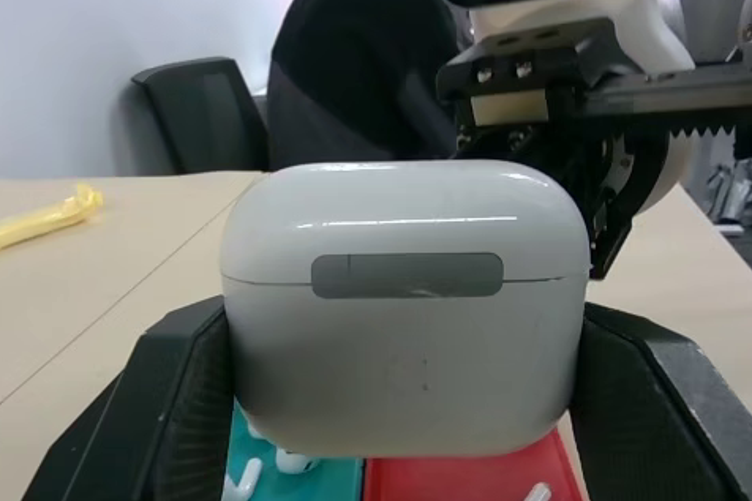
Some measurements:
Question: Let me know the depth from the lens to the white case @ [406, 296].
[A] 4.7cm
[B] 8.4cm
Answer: B

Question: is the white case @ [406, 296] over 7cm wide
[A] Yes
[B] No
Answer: B

